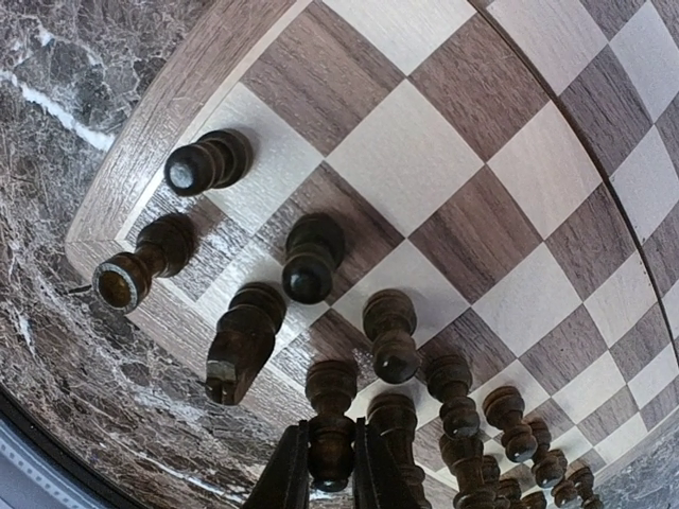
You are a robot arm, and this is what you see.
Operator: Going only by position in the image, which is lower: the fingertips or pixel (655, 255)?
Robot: The fingertips.
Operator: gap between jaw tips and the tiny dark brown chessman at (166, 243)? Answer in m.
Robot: 0.071 meters.
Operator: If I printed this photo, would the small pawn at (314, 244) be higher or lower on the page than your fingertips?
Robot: Higher.
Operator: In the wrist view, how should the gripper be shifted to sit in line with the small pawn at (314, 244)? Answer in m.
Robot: Left: 0.004 meters, up: 0.055 meters.
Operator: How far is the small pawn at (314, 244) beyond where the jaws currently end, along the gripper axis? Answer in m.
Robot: 0.012 meters.
